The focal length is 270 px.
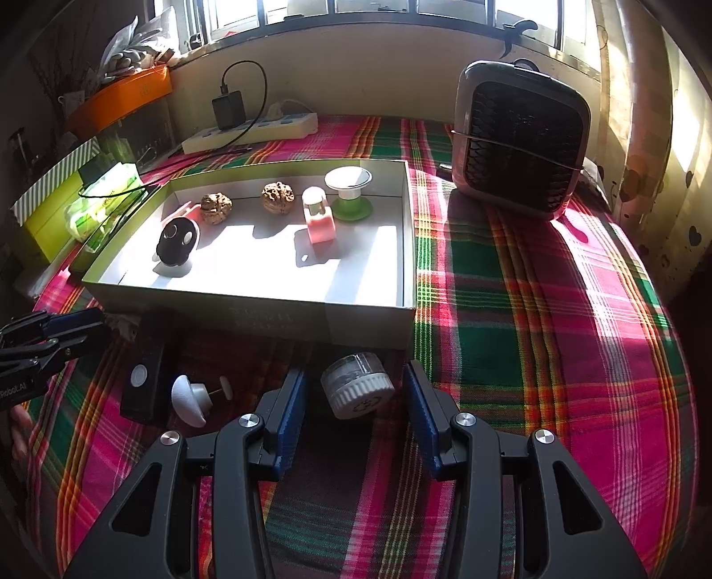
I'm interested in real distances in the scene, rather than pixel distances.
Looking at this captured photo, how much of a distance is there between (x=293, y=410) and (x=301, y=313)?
1.75 inches

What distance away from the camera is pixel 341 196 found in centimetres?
19.0

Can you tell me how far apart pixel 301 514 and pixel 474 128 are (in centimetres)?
26.9

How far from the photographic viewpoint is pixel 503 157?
0.576 ft

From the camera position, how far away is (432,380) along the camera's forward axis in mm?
125

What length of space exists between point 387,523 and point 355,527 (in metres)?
0.014

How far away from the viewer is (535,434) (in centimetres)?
6.4

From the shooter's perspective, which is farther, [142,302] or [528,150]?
[528,150]

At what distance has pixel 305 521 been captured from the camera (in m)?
0.086

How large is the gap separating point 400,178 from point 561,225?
6.67 inches

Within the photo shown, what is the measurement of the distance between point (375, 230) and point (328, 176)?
0.054 meters

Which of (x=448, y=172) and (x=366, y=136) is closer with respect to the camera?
(x=448, y=172)

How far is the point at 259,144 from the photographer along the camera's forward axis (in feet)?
1.170

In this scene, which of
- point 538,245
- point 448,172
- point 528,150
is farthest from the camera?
point 448,172

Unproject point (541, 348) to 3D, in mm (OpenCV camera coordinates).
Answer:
(110, 29, 131)

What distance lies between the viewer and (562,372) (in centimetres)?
11.9

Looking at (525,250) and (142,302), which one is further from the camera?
(525,250)

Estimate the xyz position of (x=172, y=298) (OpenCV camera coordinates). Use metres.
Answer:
(-0.100, 0.000, 0.127)

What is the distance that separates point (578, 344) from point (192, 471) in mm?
205

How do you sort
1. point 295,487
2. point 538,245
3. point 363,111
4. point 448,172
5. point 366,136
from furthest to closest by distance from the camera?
point 363,111, point 366,136, point 448,172, point 538,245, point 295,487

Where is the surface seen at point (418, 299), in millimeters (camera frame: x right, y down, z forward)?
(38, 0, 157)

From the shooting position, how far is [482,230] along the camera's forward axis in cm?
19.8

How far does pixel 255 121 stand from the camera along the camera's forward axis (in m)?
0.342
